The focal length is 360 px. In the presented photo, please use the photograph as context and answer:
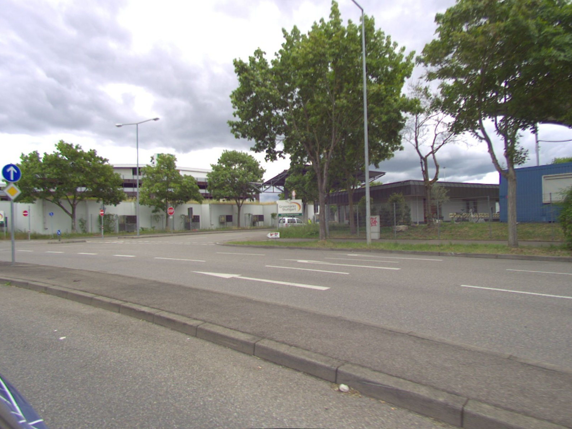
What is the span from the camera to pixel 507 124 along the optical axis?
13337 mm

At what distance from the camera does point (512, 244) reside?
1514 centimetres

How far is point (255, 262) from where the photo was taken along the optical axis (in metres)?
12.7

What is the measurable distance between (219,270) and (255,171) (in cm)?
5023

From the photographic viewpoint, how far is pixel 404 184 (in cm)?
2824

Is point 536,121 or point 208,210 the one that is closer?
point 536,121

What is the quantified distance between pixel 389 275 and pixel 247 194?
56812 millimetres

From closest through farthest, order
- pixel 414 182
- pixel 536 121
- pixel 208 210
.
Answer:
pixel 536 121 → pixel 414 182 → pixel 208 210

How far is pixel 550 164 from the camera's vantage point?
18092 millimetres

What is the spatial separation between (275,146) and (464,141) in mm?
11505

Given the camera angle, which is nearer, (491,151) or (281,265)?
(281,265)

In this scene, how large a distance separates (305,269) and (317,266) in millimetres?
907

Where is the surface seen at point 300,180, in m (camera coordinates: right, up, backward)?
(1.39, 3.10, -33.08)

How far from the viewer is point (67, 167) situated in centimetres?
3864

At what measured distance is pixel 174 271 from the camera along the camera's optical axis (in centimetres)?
1086

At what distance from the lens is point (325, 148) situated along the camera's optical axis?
67.2 feet

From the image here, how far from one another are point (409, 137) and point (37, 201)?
42.1 metres

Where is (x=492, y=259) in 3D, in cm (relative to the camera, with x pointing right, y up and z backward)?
(721, -152, -1240)

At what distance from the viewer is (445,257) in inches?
520

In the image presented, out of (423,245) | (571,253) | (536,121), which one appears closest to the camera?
(571,253)

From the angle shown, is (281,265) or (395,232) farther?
(395,232)

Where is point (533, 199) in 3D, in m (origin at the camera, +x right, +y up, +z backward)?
(13.14, 0.77, -18.80)

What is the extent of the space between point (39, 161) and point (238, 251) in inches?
1319
